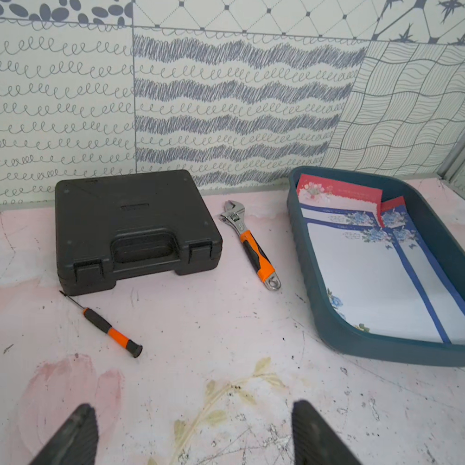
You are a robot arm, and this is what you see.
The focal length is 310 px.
Prompt: Is the black tool case seen at x=133, y=224 small enough across to fit a 32 cm opening?
[a] Yes
[b] No
Response: a

Prompt: From where the camera stands, is the orange-handled wrench seen at x=235, y=209 or the orange-and-black tool handle seen at x=93, y=317 closer?
[a] the orange-handled wrench
[b] the orange-and-black tool handle
Response: b

Prompt: Tell me how far into the scene the black tool case seen at x=133, y=224 sits, measured from the camera.
[a] 29 cm
[b] 45 cm
Response: b

